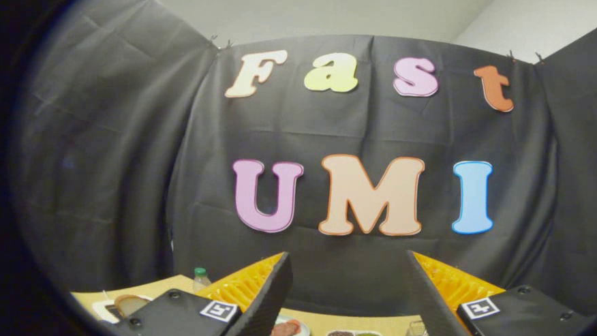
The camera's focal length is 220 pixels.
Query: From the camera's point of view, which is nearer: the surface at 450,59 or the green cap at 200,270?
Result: the green cap at 200,270
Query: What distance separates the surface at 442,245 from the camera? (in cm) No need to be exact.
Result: 60 cm
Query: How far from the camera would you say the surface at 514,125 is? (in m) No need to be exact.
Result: 0.57 m
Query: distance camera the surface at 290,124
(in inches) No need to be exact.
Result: 35 in
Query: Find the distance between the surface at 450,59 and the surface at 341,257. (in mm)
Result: 1070 mm
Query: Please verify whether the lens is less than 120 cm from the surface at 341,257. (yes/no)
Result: yes
